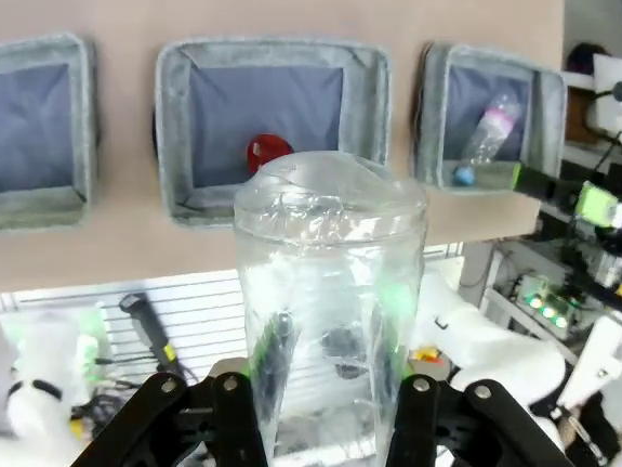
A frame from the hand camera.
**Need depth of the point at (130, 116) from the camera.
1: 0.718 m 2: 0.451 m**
2

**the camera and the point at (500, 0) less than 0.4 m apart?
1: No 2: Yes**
1

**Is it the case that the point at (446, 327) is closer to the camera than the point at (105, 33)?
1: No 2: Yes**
1

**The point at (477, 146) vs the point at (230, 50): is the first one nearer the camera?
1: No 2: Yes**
1

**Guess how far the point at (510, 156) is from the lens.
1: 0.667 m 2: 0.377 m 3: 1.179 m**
1

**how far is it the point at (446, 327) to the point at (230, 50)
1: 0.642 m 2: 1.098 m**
1

